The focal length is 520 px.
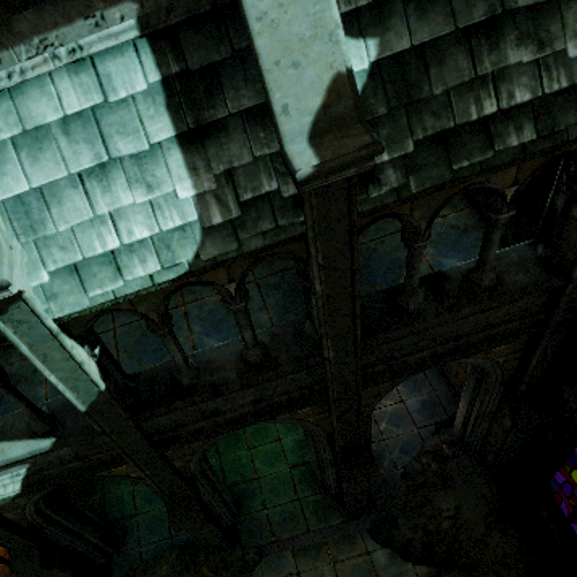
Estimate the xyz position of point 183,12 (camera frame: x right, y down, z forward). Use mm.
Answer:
(-995, -2425, 4950)

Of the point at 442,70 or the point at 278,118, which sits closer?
the point at 278,118

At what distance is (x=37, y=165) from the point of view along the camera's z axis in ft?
15.8

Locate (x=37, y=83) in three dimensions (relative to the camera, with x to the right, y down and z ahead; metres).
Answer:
(-2.32, -1.85, 4.74)

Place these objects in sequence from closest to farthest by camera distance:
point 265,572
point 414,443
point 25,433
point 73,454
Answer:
point 25,433 → point 73,454 → point 265,572 → point 414,443

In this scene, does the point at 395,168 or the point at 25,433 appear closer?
the point at 395,168

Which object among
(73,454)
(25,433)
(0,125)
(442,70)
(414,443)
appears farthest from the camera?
(414,443)

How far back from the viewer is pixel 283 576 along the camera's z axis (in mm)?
10838

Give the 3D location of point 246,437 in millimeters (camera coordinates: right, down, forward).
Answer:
(-1136, 3887, 12942)

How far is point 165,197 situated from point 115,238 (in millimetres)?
627

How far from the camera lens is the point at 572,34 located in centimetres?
543

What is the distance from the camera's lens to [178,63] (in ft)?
16.1

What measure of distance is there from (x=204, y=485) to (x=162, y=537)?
3159 millimetres

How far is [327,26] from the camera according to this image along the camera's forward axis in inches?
177

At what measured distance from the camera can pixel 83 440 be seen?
6.87 m

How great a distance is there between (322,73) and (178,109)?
1347 millimetres

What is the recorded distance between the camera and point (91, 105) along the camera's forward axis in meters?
4.84

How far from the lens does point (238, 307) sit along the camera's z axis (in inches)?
246

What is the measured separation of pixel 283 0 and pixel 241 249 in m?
2.03

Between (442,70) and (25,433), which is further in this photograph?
(25,433)

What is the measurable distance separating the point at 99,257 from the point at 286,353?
3059mm

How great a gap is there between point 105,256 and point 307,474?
29.3 ft

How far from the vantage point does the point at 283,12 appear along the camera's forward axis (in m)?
4.43
